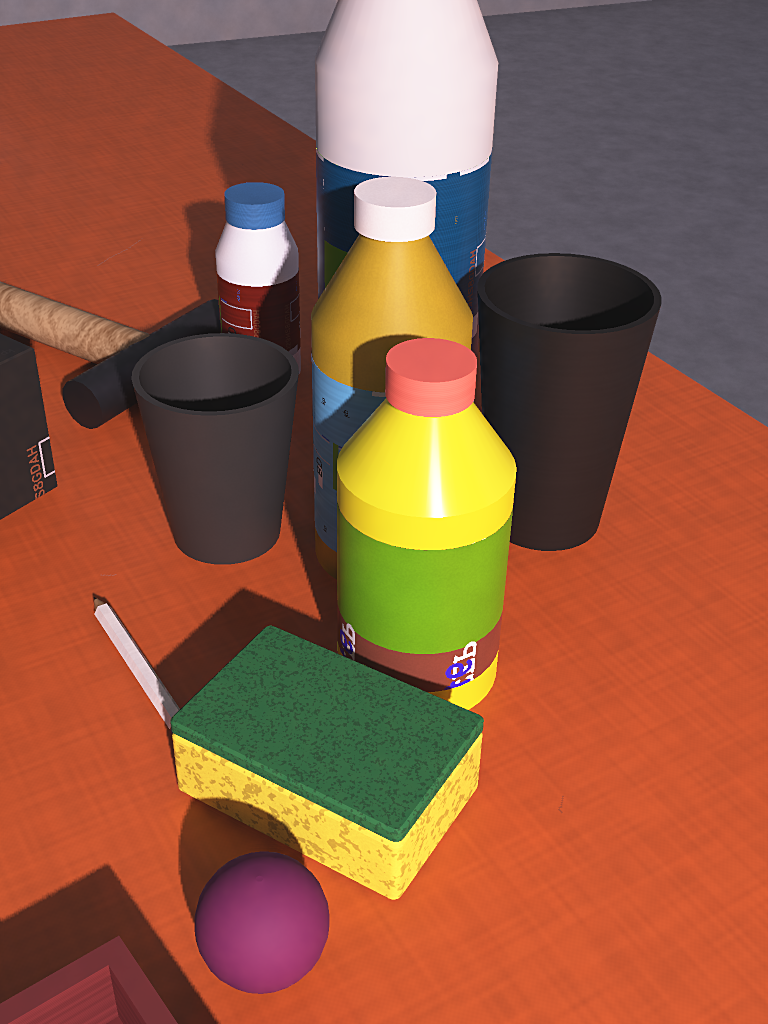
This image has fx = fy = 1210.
Checking: how far is the sponge near [329, 757] from my camera right now, in m?
0.391 m
Is the camera more than 1 m away from the hammer near [95, 346]? Yes or no?
No
What distance separates the ball near [261, 922] from the camera, in m?
0.339 m
Roughly how far is the hammer near [95, 346] from the bottle near [259, 268] in the actual scene, in m?
0.105 m
How far away from the viewer does the bottle near [259, 268] sit, in m?
0.608 m
quick check: the surface at [15, 3] or the surface at [292, 911] closer to cam?
The surface at [292, 911]
which of the surface at [539, 475] and the surface at [433, 603] does the camera see from farther away
The surface at [539, 475]
